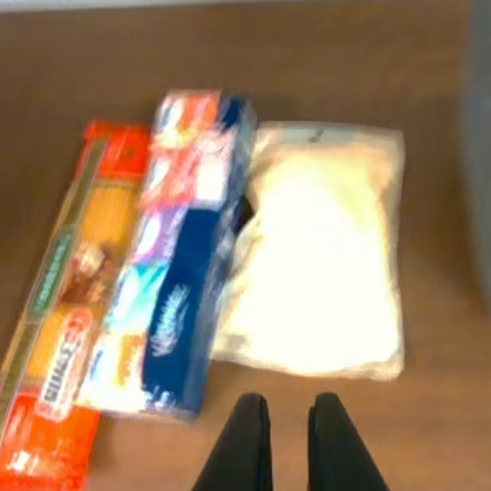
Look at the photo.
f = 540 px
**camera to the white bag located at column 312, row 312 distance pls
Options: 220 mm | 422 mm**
422 mm

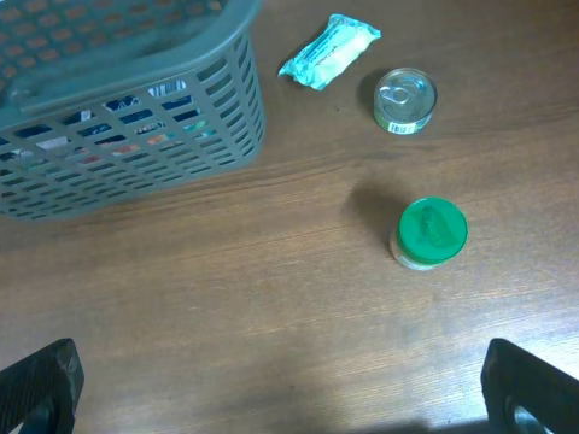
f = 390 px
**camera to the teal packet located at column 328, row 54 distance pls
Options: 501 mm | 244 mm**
501 mm

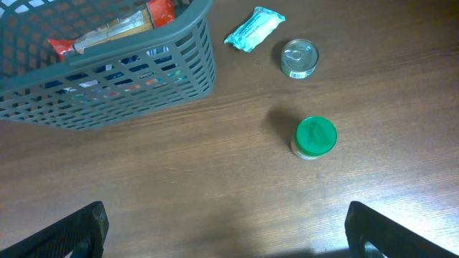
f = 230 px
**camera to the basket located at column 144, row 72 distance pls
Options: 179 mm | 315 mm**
315 mm

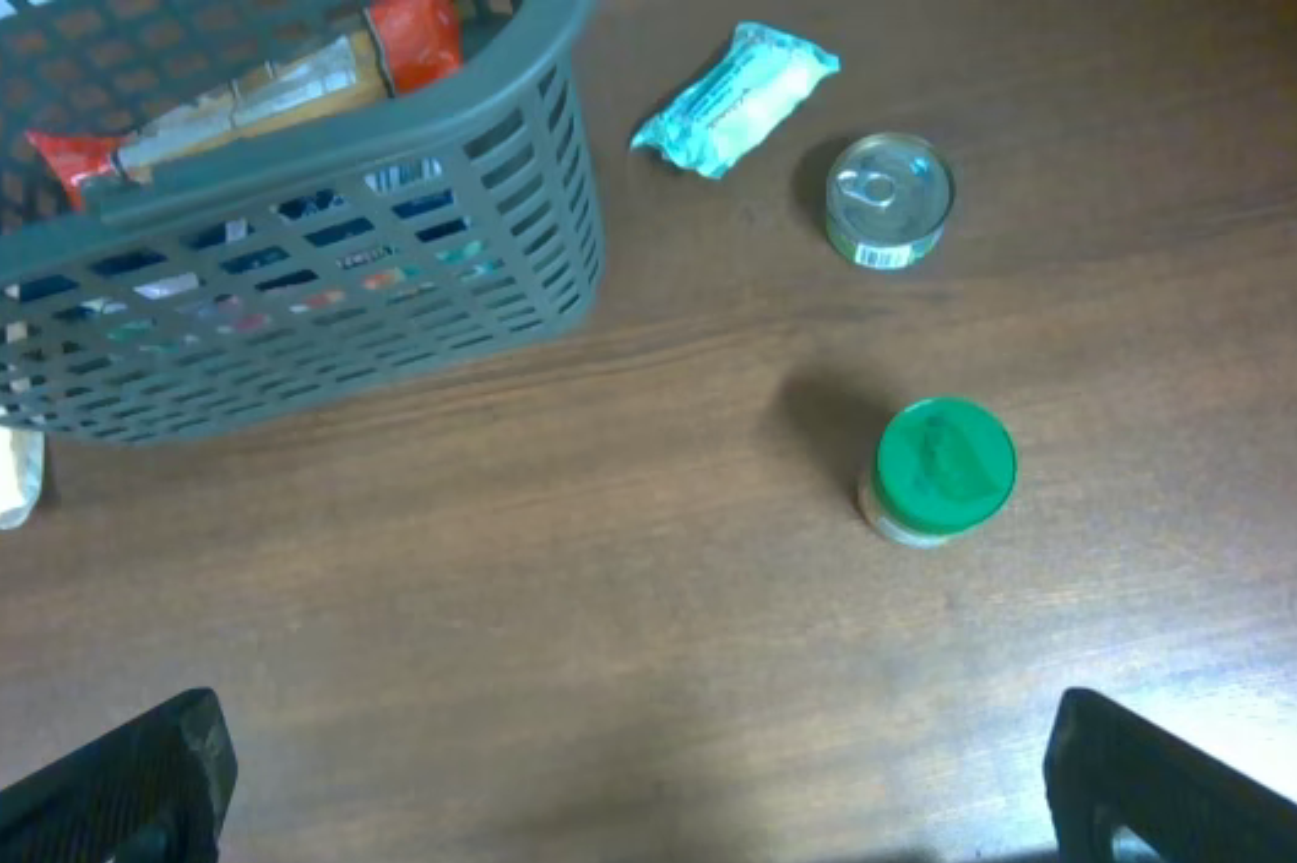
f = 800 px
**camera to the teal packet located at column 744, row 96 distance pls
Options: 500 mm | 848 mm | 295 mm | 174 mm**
500 mm

